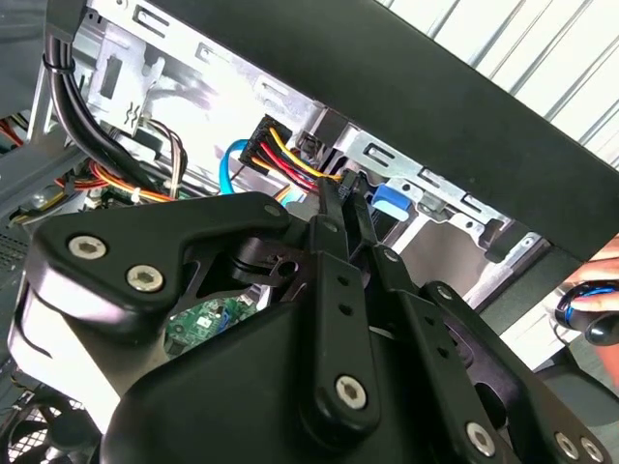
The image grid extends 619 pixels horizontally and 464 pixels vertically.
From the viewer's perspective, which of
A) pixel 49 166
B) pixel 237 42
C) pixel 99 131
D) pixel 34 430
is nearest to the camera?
pixel 237 42

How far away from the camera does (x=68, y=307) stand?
6.7cm

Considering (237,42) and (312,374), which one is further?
(237,42)

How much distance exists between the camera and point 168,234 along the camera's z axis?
8.3 centimetres

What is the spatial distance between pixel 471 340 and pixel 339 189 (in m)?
0.08

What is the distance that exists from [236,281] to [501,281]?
130mm

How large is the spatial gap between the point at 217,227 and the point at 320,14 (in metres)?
0.08

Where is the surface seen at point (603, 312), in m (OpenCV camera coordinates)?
(0.276, 0.078, 0.355)

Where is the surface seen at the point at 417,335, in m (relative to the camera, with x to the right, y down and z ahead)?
(0.025, 0.025, 0.088)

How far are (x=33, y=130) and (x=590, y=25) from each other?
1.229 feet

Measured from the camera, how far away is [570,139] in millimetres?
138

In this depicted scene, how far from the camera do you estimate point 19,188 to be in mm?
216

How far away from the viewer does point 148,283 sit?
6.9 cm

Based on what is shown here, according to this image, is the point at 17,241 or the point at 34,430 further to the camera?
the point at 34,430

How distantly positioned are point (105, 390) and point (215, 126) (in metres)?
0.28

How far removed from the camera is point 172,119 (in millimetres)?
313

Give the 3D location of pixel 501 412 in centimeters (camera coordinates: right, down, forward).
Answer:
(5.0, 4.7, 9.7)

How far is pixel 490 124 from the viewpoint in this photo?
0.14 metres

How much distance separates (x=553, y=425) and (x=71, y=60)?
0.693 ft

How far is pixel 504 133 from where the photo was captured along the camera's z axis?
0.14 m

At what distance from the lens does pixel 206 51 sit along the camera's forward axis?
0.13m

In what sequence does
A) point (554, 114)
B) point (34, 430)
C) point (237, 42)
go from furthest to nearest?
1. point (34, 430)
2. point (554, 114)
3. point (237, 42)

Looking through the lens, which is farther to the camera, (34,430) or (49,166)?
(34,430)
